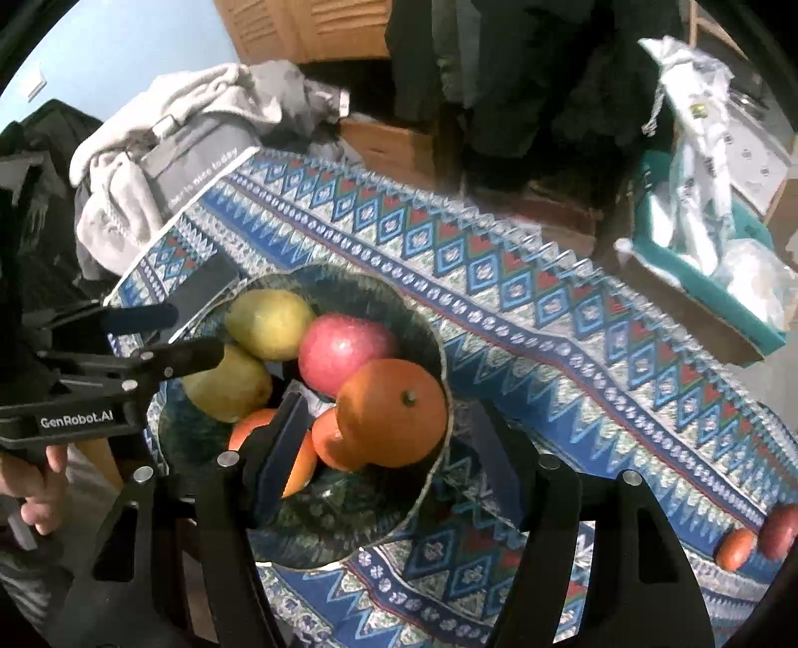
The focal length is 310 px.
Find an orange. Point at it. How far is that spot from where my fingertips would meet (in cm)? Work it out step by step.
Where the fingertips would meet: pixel (388, 407), depth ≈ 12.9 cm
Orange: pixel (393, 410), depth ≈ 15.5 cm
Ahead = object depth − fingertip depth = 15.5 − 12.9 = 2.6 cm
Right of the fingertips ≈ 0.3 cm
Down from the fingertips ≈ 0.9 cm
Distance = √(ahead² + right² + down²) = √(2.6² + 0.3² + 0.9²) = 2.8 cm
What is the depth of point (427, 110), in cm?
46.0
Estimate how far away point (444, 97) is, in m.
0.426
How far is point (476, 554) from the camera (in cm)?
15.2
